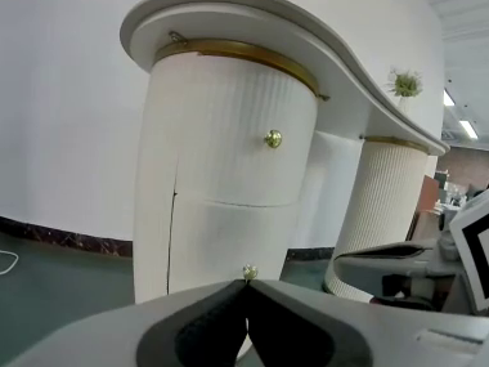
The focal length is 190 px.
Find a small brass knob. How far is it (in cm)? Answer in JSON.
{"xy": [273, 139], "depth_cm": 28.3}
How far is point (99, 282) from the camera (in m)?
0.606
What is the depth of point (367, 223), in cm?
69.5
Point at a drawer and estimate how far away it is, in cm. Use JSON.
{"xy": [236, 101], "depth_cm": 27.0}
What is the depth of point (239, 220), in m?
0.306
